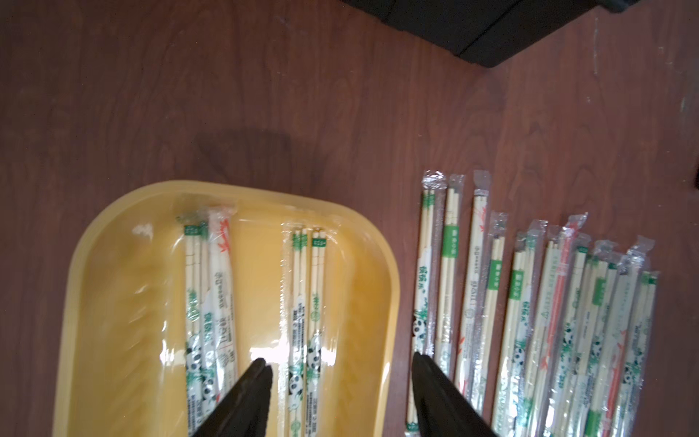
From the wrist camera view, how far is the yellow tray at pixel (120,386) from the fingertips? roughly 6.1 inches
